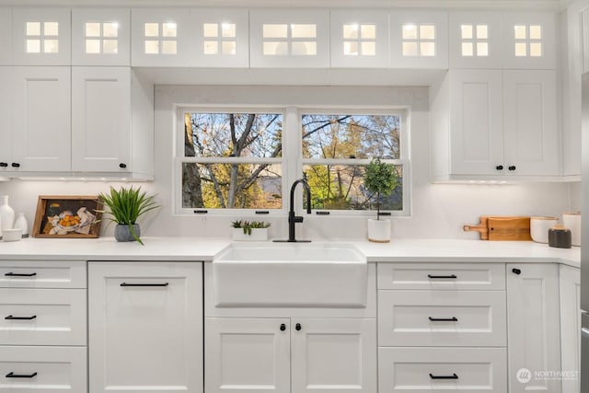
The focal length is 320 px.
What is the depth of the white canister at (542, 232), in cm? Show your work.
Endpoints: (530, 223), (558, 223)
Physical span ≈ 19.1 cm
Span in pixels = 558 - 530 = 28 px
Depth = focal length × physical span / span in pixels = 320 × 19.1 / 28 = 218.3 cm
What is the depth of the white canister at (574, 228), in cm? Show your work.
Endpoints: (572, 212), (572, 245)
Physical span ≈ 21.1 cm
Span in pixels = 245 - 212 = 33 px
Depth = focal length × physical span / span in pixels = 320 × 21.1 / 33 = 204.6 cm
